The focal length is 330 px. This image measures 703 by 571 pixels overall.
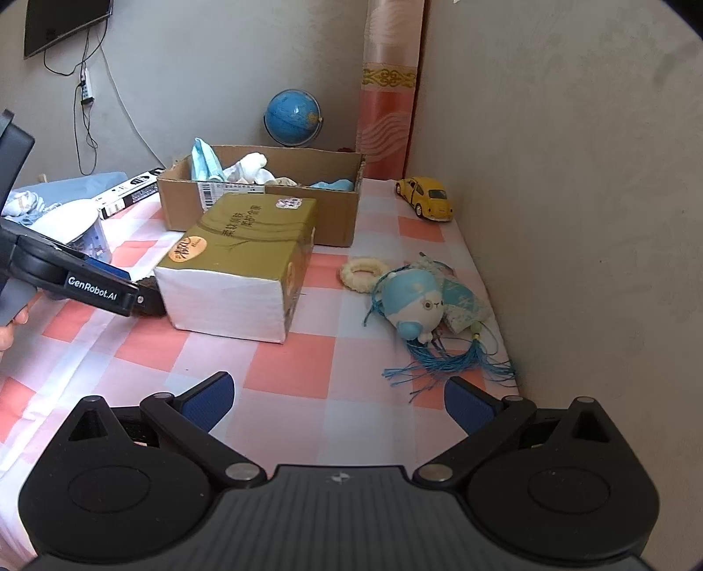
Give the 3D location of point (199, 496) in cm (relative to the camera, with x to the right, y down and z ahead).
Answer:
(-2.6, 3.5, 4.7)

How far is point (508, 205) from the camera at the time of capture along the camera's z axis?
276mm

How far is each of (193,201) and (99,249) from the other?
0.120m

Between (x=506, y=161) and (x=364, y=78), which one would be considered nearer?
(x=506, y=161)

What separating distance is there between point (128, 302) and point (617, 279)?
288mm

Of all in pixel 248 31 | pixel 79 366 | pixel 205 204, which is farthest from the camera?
pixel 248 31

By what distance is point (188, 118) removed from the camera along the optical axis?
3.757 ft

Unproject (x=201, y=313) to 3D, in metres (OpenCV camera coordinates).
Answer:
(-0.101, 0.009, 0.221)

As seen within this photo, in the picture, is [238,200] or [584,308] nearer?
[584,308]

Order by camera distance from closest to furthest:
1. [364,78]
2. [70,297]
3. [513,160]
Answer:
[70,297] → [513,160] → [364,78]

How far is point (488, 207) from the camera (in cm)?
32.2

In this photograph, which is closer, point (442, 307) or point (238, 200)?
point (442, 307)

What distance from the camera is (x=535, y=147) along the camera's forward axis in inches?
8.66

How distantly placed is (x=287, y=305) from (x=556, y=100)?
26.4 cm

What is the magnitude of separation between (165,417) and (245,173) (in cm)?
36.8

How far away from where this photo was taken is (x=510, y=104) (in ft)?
0.841

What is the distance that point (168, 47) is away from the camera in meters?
0.917

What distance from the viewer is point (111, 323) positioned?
0.764 ft

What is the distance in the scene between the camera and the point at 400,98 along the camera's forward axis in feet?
2.478

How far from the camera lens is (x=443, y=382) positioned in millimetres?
216

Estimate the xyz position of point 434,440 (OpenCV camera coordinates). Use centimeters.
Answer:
(5.6, 8.5, 18.1)

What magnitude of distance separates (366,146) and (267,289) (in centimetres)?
77.1

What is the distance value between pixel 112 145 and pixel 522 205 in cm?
174.3
